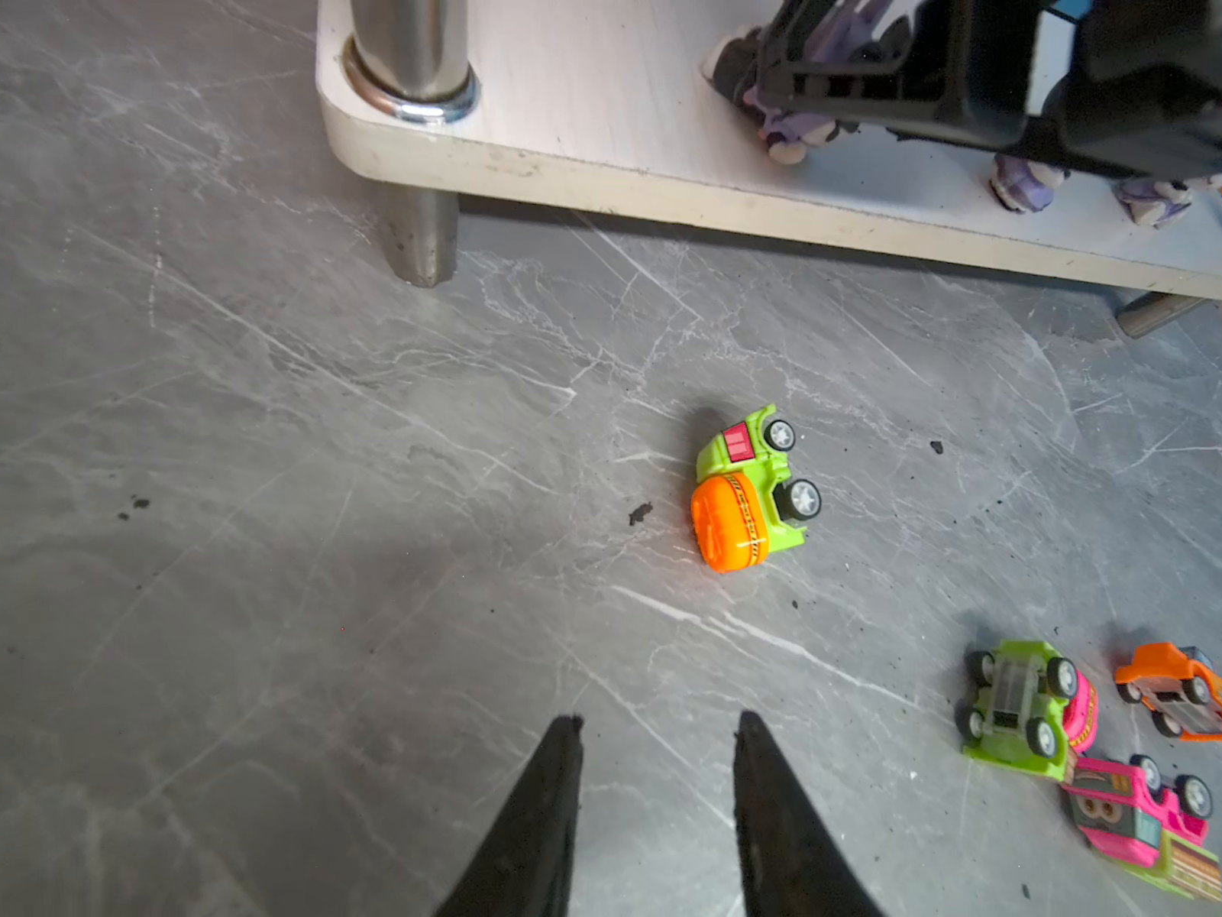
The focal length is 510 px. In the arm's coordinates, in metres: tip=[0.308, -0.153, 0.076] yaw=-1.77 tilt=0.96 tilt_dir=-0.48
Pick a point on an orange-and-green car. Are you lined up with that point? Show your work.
Orange-and-green car: pixel (753, 491)
Going straight down, the gripper lands at: (571, 732)
Error right in the image ≈ 0.050 m
Error up in the image ≈ 0.065 m
Image right, in the arm's axes = (cos(yaw), sin(yaw)) = (cos(-1.77), sin(-1.77)) = (-0.198, -0.980)
Image up, in the arm's axes = (-sin(yaw), cos(yaw)) = (0.980, -0.198)
Move = error right * image right + error up * image up = 0.050 * (-0.198, -0.980) + 0.065 * (0.980, -0.198) = (0.054, -0.062) m
New position = tip + move = (0.308, -0.153) + (0.054, -0.062) = (0.362, -0.215) m
Length of the move = sqrt(0.054^2 + (-0.062)^2) = 0.082 m
Lined up (within 0.02 m)? 0.082 >= 0.02, so no
